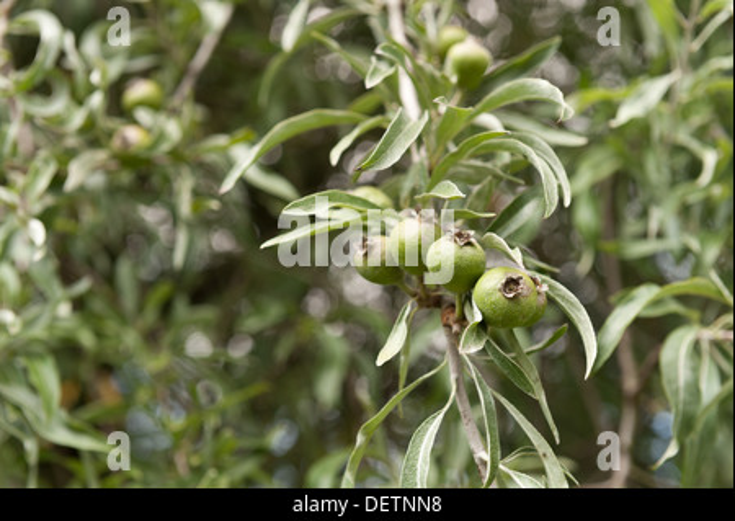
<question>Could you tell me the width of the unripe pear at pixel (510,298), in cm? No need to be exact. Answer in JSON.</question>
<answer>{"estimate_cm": 2}</answer>
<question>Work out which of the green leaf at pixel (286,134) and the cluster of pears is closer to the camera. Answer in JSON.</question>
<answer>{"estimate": "cluster of pears"}</answer>
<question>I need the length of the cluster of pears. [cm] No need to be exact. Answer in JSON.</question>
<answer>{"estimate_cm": 6}</answer>
